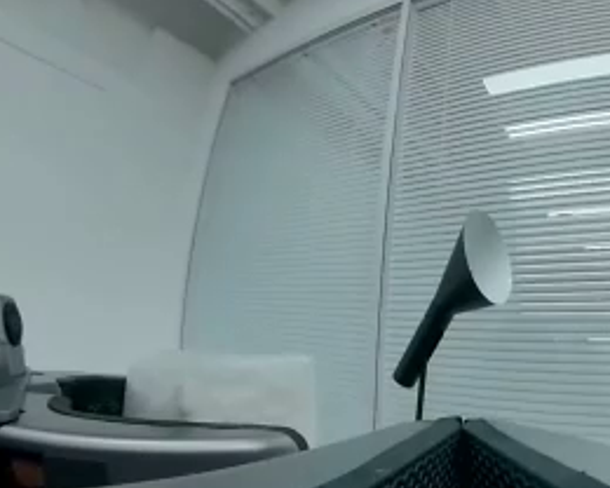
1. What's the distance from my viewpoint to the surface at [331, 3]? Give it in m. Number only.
1.3
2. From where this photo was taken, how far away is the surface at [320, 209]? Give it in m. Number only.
1.1
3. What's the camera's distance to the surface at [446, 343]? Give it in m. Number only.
0.7
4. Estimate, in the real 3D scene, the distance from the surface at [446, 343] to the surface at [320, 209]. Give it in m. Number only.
0.6
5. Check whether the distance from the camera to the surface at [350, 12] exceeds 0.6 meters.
Yep.
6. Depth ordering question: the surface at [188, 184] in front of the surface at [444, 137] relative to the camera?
Nope.
